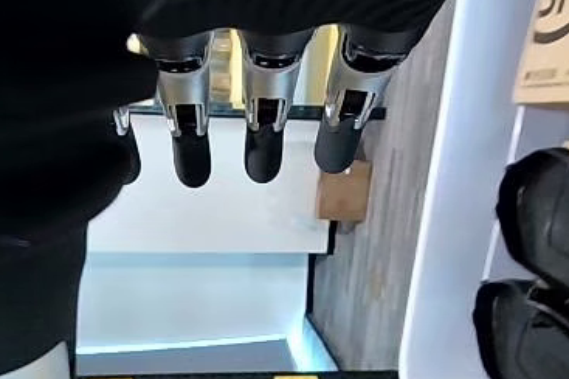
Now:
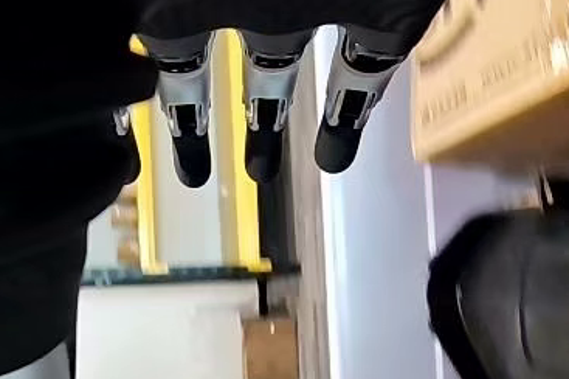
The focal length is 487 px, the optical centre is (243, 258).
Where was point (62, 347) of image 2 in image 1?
on the gripper
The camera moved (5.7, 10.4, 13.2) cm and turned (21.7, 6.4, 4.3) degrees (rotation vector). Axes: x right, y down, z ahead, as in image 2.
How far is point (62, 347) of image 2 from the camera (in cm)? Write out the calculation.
Match in image 1: it moves with the camera, so can't triangulate
Depth by eye ≈ 7.3 cm
